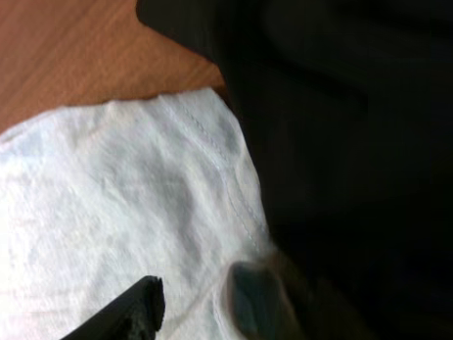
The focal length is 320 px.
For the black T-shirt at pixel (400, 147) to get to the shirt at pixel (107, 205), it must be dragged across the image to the left.
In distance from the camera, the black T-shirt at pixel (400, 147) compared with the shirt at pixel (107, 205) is closer.
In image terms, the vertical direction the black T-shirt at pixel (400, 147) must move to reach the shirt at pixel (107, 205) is down.
